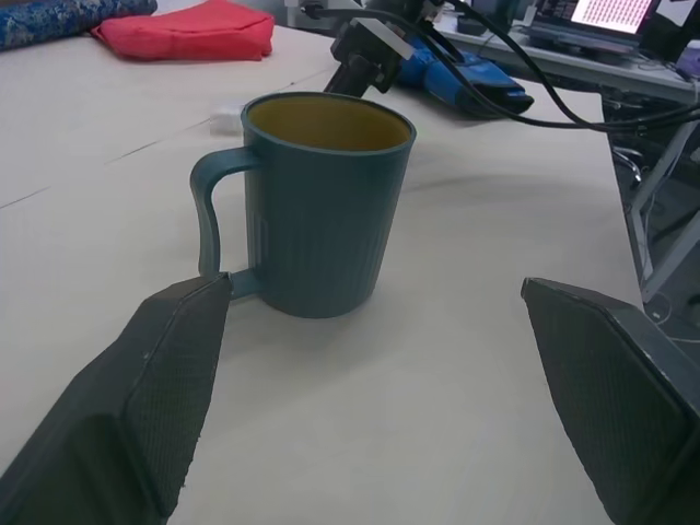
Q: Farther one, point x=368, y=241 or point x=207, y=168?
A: point x=368, y=241
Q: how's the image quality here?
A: A bit soft and grainy
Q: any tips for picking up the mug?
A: Keep it upright and grip it gently around the body, making sure the fingers clear the handle.
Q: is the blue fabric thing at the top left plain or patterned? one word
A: Patterned
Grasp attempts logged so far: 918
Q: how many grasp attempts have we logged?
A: We've logged 918 grasp attempts so far.
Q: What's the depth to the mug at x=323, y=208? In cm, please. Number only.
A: 18.2
